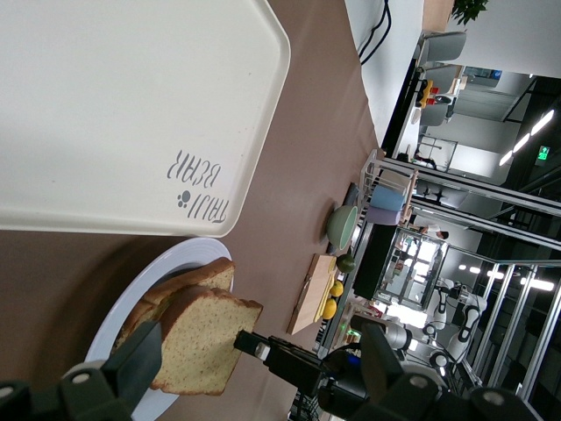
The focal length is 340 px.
In the depth comparison of the spot at pixel (x=266, y=69) and the spot at pixel (x=391, y=51), the closer one is the spot at pixel (x=266, y=69).
The real-world distance between the spot at pixel (x=90, y=298) and the spot at pixel (x=266, y=69) is approximately 318 mm.
The spot at pixel (x=90, y=298) has a depth from the camera of 290 mm.
Looking at the spot at pixel (x=211, y=189) and the spot at pixel (x=270, y=241), the one further back is the spot at pixel (x=270, y=241).
In camera coordinates, the spot at pixel (x=352, y=90) has a depth of 779 mm.
The estimated distance from the spot at pixel (x=179, y=185) to the spot at pixel (x=391, y=51) is 904 mm.
In camera coordinates, the spot at pixel (x=179, y=185) has a depth of 344 mm.
A straight line from the spot at pixel (x=352, y=90) to the spot at pixel (x=211, y=189) would be 521 mm long.
